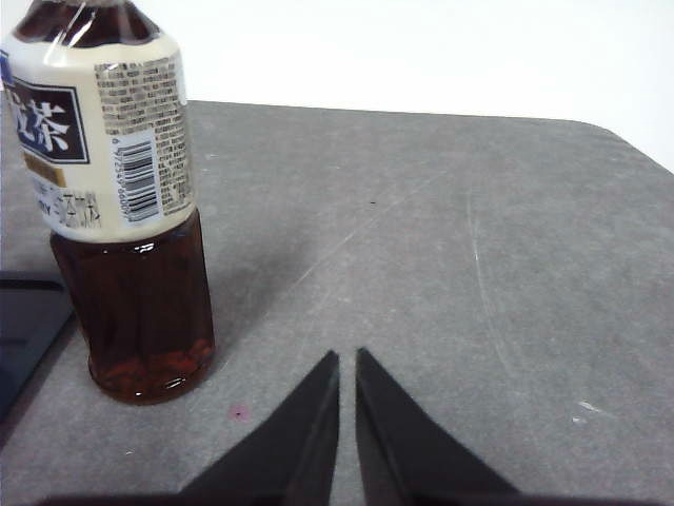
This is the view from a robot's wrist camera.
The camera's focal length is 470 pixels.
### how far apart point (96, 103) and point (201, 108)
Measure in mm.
~517 mm

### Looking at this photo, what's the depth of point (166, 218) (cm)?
Close to 20.1 cm.

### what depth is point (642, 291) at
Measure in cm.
Roughly 36.6 cm from the viewpoint.

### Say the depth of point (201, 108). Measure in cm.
Around 64.7 cm.

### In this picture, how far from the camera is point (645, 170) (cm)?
It's about 57.8 cm away.

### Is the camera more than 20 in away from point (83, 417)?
no

